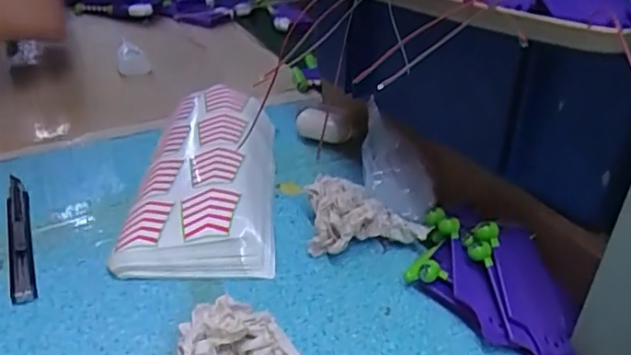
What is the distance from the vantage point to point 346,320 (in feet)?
1.22

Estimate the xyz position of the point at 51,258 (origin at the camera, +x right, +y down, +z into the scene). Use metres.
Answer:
(-0.183, 0.056, 0.415)

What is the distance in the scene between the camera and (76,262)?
16.12 inches

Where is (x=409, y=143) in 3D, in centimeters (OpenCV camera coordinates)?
(7.1, -2.5, 45.0)

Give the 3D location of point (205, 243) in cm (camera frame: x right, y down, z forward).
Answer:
(-7.3, 4.4, 39.7)

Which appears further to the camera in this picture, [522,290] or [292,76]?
[292,76]

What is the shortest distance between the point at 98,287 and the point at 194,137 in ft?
0.49

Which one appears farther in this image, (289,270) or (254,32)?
(254,32)

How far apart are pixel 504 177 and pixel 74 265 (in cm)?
29.3

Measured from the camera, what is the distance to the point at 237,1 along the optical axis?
817mm

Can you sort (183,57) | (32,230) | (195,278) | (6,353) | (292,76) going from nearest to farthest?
(6,353) < (195,278) < (32,230) < (292,76) < (183,57)

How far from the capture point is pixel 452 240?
0.40m

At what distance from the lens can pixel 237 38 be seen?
80.9 centimetres

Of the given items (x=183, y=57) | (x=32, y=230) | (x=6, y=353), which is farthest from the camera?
(x=183, y=57)

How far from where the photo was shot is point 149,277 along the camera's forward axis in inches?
15.48

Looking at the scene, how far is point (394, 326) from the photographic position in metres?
0.37

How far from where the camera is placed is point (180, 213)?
41.8 cm

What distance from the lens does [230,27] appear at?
2.618ft

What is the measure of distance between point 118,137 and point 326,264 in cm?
24.8

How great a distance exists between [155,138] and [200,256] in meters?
0.18

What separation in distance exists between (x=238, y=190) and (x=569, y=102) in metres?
0.22

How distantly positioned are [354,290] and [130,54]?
0.40 meters

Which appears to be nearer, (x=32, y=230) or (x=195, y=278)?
(x=195, y=278)
